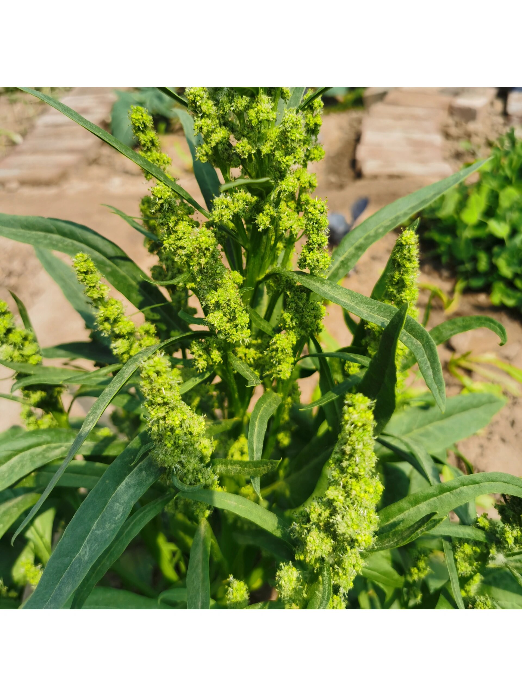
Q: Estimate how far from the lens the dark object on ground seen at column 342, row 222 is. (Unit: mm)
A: About 1001 mm from the camera.
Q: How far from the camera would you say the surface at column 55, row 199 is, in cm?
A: Roughly 113.7 cm.
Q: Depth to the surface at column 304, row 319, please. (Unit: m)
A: It's roughly 0.398 m from the lens.
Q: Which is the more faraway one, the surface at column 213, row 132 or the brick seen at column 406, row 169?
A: the brick seen at column 406, row 169
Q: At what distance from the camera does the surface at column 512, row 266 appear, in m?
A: The depth is 0.882 m.
